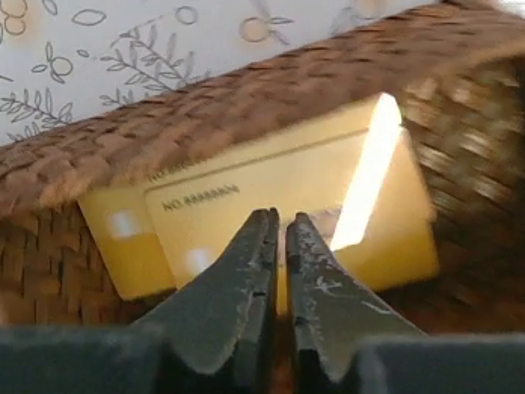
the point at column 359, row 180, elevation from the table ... 0.8 inches
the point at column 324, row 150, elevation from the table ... 0.8 inches
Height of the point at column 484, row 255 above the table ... 0.0 inches
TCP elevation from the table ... 2.9 inches
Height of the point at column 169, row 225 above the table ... 0.8 inches
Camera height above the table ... 8.4 inches
